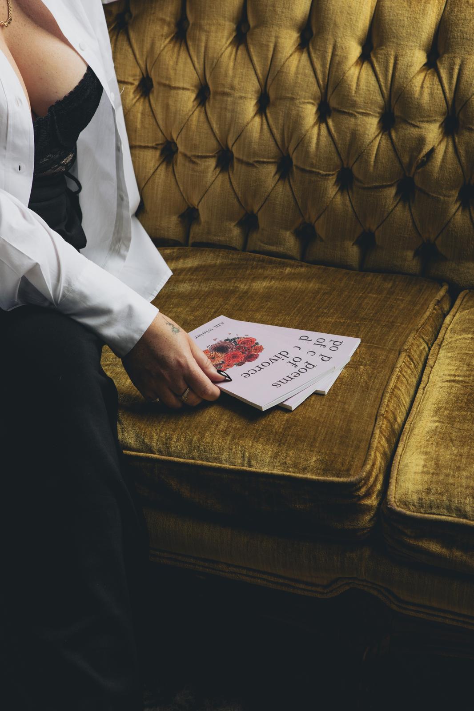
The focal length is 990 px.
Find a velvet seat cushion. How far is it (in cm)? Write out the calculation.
Position in the image: (282, 443)
Endpoints: (156, 505), (421, 278)
Apparent span = sqrt((421 - 156)^2 + (505 - 278)^2) = 349 px
Actual span ≈ 52.3 cm
Depth = focal length * actual span / apparent span = 990 * 52.3 / 349 = 148.4 cm
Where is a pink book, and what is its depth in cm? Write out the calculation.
Position in the image: (262, 361)
Endpoints: (189, 334), (320, 378)
Apparent span = sqrt((320 - 189)^2 + (378 - 334)^2) = 138 px
Actual span ≈ 21.5 cm
Depth = focal length * actual span / apparent span = 990 * 21.5 / 138 = 154.2 cm
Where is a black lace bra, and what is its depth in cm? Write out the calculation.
Position in the image: (62, 159)
Endpoints: (53, 229), (88, 67)
Apparent span = sqrt((88 - 53)^2 + (229 - 67)^2) = 166 px
Actual span ≈ 27.6 cm
Depth = focal length * actual span / apparent span = 990 * 27.6 / 166 = 164.6 cm
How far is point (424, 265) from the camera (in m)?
1.82
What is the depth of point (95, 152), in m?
1.77
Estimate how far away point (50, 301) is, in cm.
140.9
